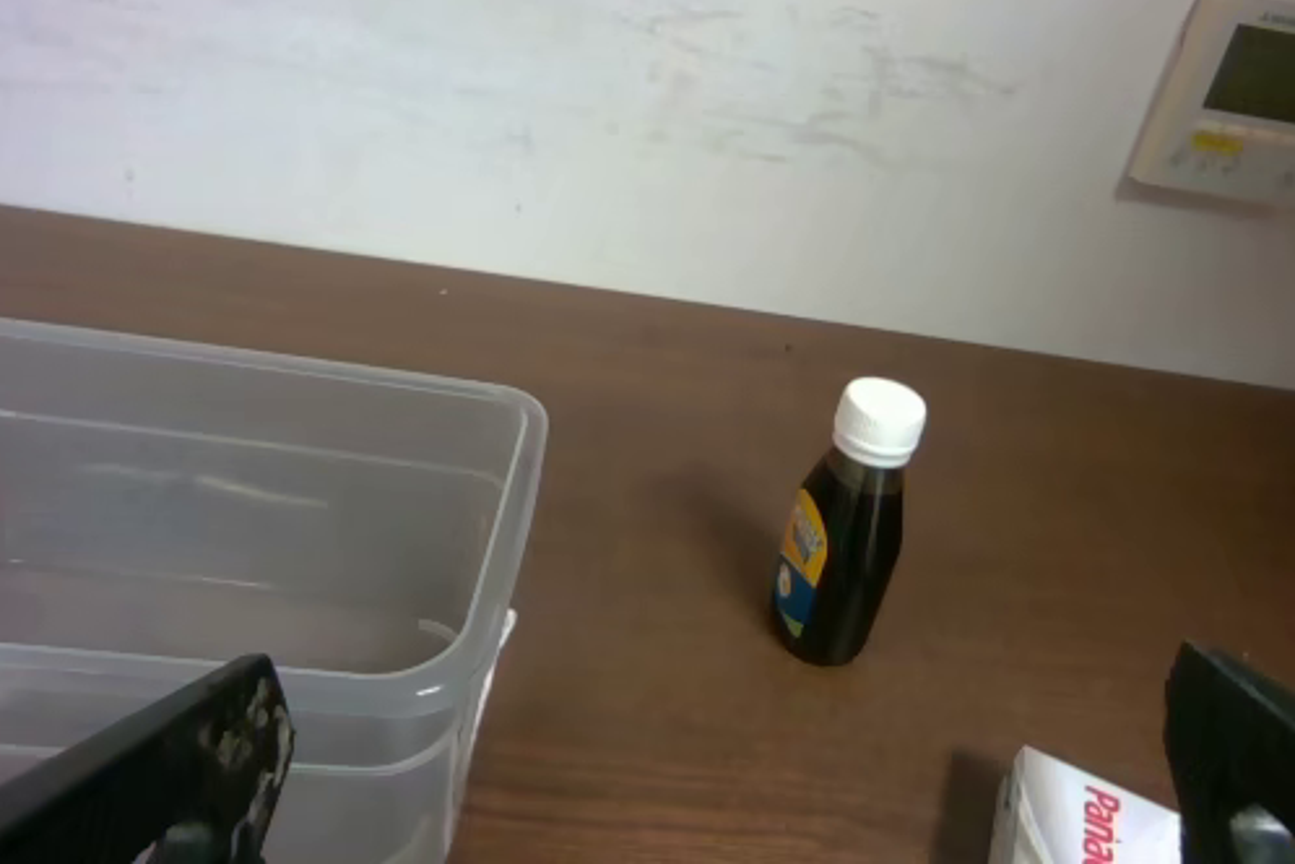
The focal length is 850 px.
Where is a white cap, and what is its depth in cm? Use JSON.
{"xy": [885, 409], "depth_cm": 29.4}
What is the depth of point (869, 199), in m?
0.61
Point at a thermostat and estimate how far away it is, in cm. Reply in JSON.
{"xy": [1265, 118], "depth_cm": 59.3}
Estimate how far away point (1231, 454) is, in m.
0.58
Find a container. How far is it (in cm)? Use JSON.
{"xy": [162, 508], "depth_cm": 29.6}
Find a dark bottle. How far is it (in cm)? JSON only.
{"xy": [843, 529], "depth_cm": 30.8}
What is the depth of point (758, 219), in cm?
61.8
